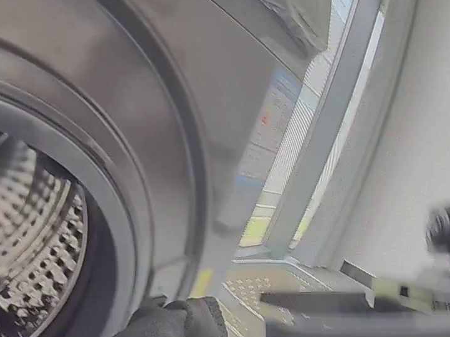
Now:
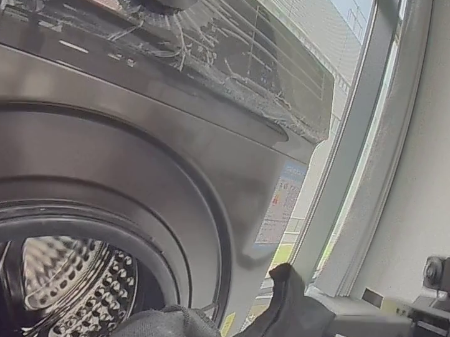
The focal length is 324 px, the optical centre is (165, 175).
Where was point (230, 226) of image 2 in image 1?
[206, 148]
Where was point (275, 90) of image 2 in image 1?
out of view
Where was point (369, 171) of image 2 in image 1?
[351, 139]
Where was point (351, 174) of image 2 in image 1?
[332, 142]
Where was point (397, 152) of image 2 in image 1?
[379, 121]
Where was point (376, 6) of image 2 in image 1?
out of view
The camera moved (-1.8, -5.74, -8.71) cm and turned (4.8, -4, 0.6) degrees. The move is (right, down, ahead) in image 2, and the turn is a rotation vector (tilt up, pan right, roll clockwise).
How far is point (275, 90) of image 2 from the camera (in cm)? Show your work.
Same point in image 1: out of view, so can't triangulate
Depth ~ 29.2 cm
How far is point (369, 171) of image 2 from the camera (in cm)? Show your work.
Same point in image 1: (351, 139)
Lens distortion: too large to triangulate
Depth ~ 187.6 cm
